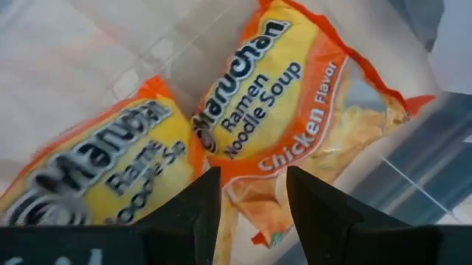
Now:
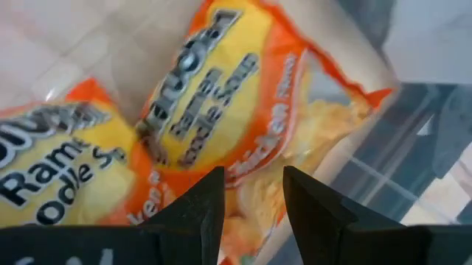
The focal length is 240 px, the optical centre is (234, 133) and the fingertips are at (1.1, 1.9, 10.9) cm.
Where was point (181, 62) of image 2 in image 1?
[234, 67]
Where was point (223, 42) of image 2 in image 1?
[271, 51]
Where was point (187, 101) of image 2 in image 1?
[238, 101]
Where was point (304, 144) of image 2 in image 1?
[337, 145]
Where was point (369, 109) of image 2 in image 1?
[406, 115]
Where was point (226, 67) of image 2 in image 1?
[272, 73]
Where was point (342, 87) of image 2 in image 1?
[379, 94]
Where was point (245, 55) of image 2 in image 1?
[290, 63]
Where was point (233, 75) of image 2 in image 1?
[278, 80]
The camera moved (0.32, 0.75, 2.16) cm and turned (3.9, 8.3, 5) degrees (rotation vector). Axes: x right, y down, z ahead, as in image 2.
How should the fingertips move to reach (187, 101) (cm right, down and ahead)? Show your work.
Match in image 1: (238, 101)
Lens distortion: small
With the camera's turn undone = (238, 101) rotated by (-3.9, -8.3, -5) degrees = (201, 119)
Shift in y = 119 - 101 = 18 px
Pixels from centre = 119 - 133 = -14 px
Depth = (focal length * move down - pixels from centre * move ahead) / shift = (240 * 0.75 - (-14) * 2.16) / 18 = (180 - (-30.24)) / 18 = 210.24 / 18 = 11.7 cm
Right of the camera = (x - centre x) * depth / focal length = (187 - 234) * 11.7 / 240 = -2.3 cm
Down from the camera = (y - centre y) * depth / focal length = (101 - 133) * 11.7 / 240 = -1.6 cm
From the fingertips = (right, down, depth) - fingertips = (-2.3, -1.6, 11.7) - (1.1, 1.9, 10.9) = (-3.4, -3.5, 0.8) cm
Would the fingertips close on that exact spot? no
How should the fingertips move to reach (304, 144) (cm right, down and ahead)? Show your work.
Match in image 1: (337, 145)
Lens distortion: small
With the camera's turn undone = (337, 145) rotated by (-3.9, -8.3, -5) degrees = (300, 153)
Shift in y = 153 - 144 = 9 px, too small to triangulate
Estimated depth: about 11.2 cm
Right of the camera = (x - centre x) * depth / focal length = (304 - 234) * 11.2 / 240 = 3.3 cm
Down from the camera = (y - centre y) * depth / focal length = (144 - 133) * 11.2 / 240 = 0.5 cm
From the fingertips = (right, down, depth) - fingertips = (3.3, 0.5, 11.2) - (1.1, 1.9, 10.9) = (2.2, -1.4, 0.3) cm
Would the fingertips close on that exact spot? maybe
